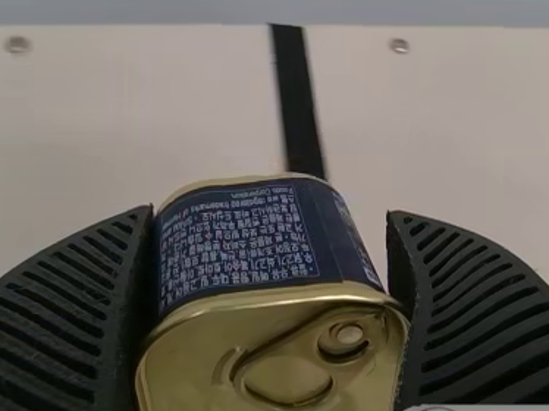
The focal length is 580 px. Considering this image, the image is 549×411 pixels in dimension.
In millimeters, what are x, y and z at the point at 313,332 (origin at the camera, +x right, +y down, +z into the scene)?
(7, 21, 96)

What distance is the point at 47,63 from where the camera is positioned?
378mm

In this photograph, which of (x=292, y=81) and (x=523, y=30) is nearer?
(x=292, y=81)

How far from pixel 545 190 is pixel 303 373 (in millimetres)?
320

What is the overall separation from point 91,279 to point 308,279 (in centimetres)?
3.6

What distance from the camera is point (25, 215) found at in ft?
1.073

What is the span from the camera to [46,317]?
89mm

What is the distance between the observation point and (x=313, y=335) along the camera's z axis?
3.80 inches

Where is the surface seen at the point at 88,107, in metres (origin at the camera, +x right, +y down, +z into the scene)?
(-0.113, -0.060, 0.365)

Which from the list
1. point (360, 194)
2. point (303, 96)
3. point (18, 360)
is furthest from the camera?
point (303, 96)

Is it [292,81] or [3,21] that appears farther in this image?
[3,21]

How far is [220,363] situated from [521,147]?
341mm

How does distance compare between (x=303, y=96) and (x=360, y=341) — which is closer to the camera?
(x=360, y=341)

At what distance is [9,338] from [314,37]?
36.0 centimetres

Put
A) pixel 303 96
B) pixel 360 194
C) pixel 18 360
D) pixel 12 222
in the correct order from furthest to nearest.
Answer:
1. pixel 303 96
2. pixel 360 194
3. pixel 12 222
4. pixel 18 360

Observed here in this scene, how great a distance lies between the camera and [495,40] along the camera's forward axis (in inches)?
16.85

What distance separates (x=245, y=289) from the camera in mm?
96

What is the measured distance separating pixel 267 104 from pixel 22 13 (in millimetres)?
209

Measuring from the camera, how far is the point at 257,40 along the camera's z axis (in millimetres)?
403

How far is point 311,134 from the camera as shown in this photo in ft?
1.215

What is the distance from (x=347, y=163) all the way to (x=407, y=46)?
0.115m

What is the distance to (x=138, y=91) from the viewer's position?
1.225ft

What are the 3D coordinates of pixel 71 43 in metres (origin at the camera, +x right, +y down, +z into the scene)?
(-0.131, -0.105, 0.387)
